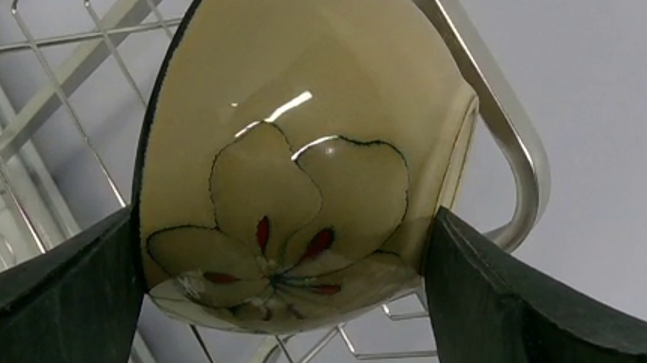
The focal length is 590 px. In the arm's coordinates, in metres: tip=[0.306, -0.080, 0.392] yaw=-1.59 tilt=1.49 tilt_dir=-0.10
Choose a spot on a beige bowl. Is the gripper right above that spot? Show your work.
Beige bowl: pixel (311, 114)
Where the gripper would land: (283, 218)
Offset right in the image ≈ -0.023 m (measured parallel to the ground, though from here the point appears right of the landing spot)
Offset up in the image ≈ 0.002 m
Image right, in the arm's axes = (cos(yaw), sin(yaw)) = (cos(-1.59), sin(-1.59)) = (-0.019, -1.000)
Image up, in the arm's axes = (-sin(yaw), cos(yaw)) = (1.000, -0.019)
Move = offset right * image right + offset up * image up = -0.023 * (-0.019, -1.000) + 0.002 * (1.000, -0.019) = (0.002, 0.023) m
Goal = tip + move = (0.306, -0.080) + (0.002, 0.023) = (0.308, -0.057) m
Distance to move = sqrt(0.002^2 + 0.023^2) = 0.023 m
Lined up (within 0.02 m)? 0.023 >= 0.02, so no
